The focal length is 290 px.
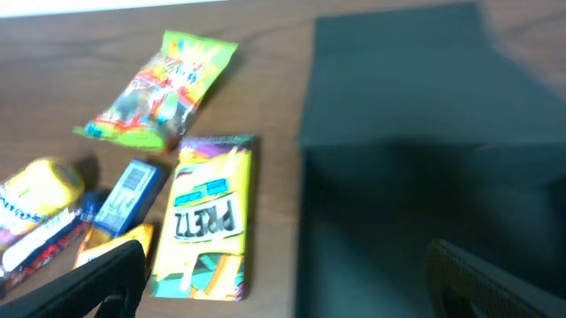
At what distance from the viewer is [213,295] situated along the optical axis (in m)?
0.229

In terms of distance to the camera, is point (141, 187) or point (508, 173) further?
point (141, 187)

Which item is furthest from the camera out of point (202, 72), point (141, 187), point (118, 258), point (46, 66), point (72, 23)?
point (72, 23)

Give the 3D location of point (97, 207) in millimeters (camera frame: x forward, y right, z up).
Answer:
(293, -188, -51)

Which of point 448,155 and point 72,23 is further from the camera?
point 72,23

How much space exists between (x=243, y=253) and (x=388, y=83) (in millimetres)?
202

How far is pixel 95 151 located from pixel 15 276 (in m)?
0.149

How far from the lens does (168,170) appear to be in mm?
323

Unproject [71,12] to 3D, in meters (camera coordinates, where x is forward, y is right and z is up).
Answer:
(0.521, -0.384, 0.267)

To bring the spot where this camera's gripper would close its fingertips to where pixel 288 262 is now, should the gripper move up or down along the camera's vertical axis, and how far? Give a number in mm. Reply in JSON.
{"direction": "down", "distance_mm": 58}

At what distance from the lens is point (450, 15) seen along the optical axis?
13.71 inches

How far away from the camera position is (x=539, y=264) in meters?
0.218

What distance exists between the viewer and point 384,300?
22.7 cm

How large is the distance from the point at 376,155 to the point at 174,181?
0.607 feet

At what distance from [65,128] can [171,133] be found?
0.177 m

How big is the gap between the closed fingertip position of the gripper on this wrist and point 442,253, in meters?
0.050

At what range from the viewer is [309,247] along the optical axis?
0.256 m

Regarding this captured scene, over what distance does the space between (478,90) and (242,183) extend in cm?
21.7

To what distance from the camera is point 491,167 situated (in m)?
0.217

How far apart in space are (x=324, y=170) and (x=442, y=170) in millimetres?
92

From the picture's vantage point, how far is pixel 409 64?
0.981 feet

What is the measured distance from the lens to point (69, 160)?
35.8 centimetres

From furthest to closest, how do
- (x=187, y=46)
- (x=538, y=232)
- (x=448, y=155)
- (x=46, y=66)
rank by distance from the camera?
(x=46, y=66) → (x=187, y=46) → (x=538, y=232) → (x=448, y=155)

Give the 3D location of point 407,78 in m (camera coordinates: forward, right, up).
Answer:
(0.273, 0.121, 0.076)

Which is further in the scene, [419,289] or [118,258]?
[419,289]

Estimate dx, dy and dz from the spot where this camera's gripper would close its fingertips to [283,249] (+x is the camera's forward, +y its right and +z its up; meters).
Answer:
(0.165, 0.003, -0.048)

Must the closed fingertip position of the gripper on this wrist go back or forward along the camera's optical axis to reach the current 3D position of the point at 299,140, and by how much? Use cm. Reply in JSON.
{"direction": "forward", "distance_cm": 12.0}
